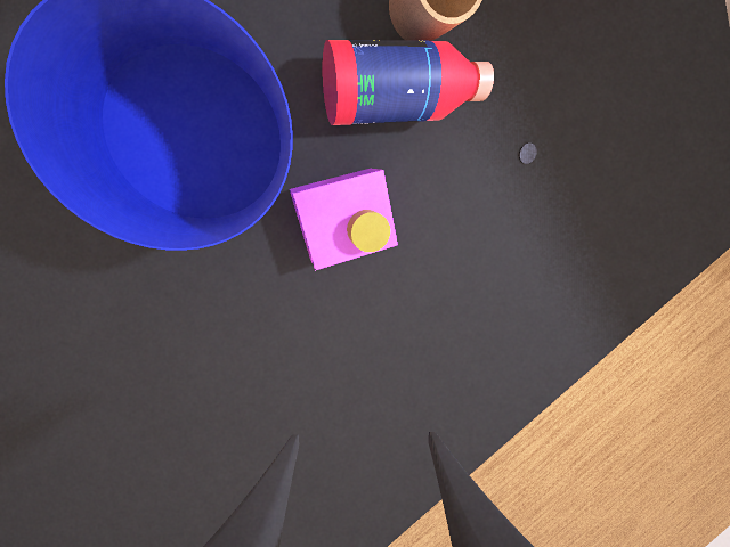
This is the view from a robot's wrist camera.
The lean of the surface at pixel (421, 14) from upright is 1 degree.
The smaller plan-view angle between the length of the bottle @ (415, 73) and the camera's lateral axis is 4 degrees.
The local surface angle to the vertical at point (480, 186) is 90 degrees.
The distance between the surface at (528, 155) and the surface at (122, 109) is 0.368 meters.
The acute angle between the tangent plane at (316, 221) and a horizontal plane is 0 degrees.
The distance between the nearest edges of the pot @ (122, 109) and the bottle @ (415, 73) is 0.039 meters.
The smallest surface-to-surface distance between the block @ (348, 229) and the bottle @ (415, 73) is 0.037 meters.
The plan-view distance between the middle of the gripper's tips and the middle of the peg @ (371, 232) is 0.066 meters.
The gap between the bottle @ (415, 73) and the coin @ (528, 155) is 0.083 meters.
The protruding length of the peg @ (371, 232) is 0.016 meters.
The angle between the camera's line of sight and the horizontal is 66 degrees.
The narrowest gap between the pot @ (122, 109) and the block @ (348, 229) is 0.015 meters.
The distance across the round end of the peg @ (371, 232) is 0.034 meters.
